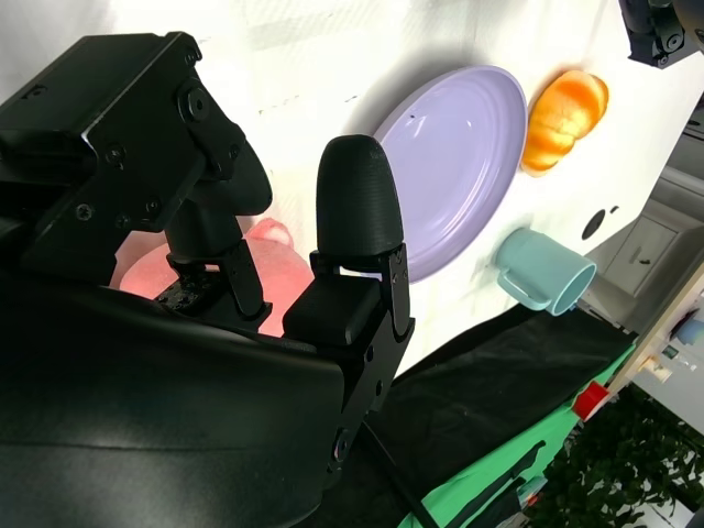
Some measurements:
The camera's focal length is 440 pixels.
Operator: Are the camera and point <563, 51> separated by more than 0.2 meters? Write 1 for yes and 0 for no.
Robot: 1
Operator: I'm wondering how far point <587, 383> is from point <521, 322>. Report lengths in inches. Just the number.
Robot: 7.9
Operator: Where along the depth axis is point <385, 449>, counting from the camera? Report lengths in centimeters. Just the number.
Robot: 86.8
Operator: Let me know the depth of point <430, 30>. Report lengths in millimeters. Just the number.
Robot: 280
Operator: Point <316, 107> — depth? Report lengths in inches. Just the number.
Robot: 10.2
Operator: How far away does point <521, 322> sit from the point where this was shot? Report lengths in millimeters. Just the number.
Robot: 1103
